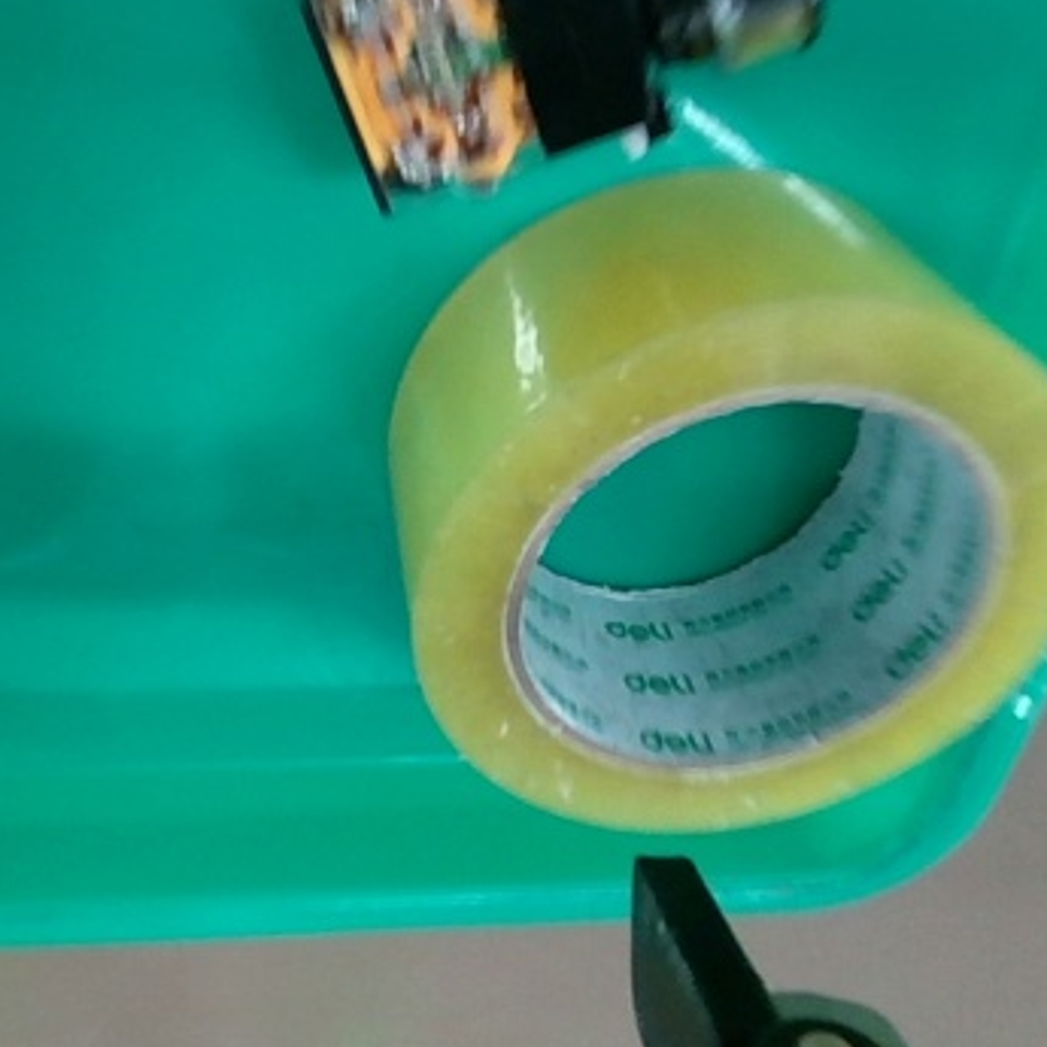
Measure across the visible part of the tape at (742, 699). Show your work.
Actual size ~ 12.3 cm
Edge pixels: (449, 299), (957, 737)
Size in the image = sqrt((957 - 449)**2 + (737 - 299)**2) = 671 px
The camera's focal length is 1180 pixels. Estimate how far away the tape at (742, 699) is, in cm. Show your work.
Depth = focal length * actual size / size in the image = 1180 * 12.3 / 671 = 21.6 cm
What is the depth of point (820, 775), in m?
0.218
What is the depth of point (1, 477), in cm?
22.1
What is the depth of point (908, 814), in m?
0.267
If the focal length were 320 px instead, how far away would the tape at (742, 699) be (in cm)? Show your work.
Depth = focal length * actual size / size in the image = 320 * 12.3 / 671 = 5.9 cm
